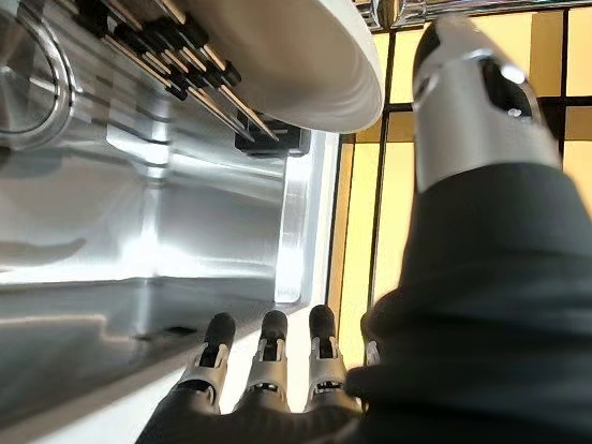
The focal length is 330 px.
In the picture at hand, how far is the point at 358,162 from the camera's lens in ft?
1.470

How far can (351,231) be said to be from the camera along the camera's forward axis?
0.439 m

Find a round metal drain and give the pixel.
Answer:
[5, 67]

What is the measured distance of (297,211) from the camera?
0.337m

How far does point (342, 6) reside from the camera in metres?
0.137

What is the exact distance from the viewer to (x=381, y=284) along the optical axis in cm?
41.7
